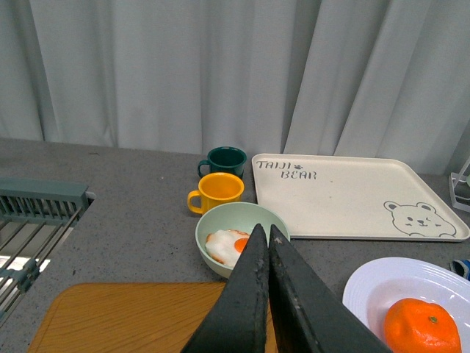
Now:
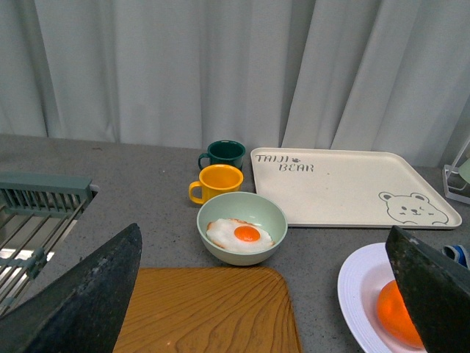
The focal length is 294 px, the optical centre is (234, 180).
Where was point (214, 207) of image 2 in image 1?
[213, 218]
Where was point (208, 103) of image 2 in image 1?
[208, 108]
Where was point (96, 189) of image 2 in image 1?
[92, 196]
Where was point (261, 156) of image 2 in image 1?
[262, 162]
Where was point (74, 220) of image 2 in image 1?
[70, 228]
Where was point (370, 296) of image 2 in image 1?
[377, 314]
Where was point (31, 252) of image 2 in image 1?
[24, 262]
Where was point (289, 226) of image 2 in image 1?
[292, 237]
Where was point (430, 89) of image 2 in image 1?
[438, 95]
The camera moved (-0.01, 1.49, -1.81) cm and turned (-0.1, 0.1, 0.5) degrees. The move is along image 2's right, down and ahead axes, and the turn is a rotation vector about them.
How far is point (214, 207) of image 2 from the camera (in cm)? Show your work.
Same point in image 1: (213, 218)
Lens distortion: small
Corrected for the turn = (213, 218) rotated by (0.1, -0.1, -0.5) degrees = (213, 218)
Shift in y = 218 - 207 = 11 px
Pixels from centre = 218 - 180 = 38 px
Depth = (focal length × move down - pixels from centre × move ahead) / shift = (294 × 1.49 - 38 × (-1.81)) / 11 = (438.06 - (-68.78)) / 11 = 506.84 / 11 = 46.1 cm
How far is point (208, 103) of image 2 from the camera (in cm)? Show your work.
Same point in image 1: (208, 108)
Lens distortion: small
Corrected for the turn = (208, 108) rotated by (0.1, -0.1, -0.5) degrees = (207, 108)
Shift in y = 108 - 103 = 5 px, too small to triangulate
Estimated depth ≈ 66.3 cm
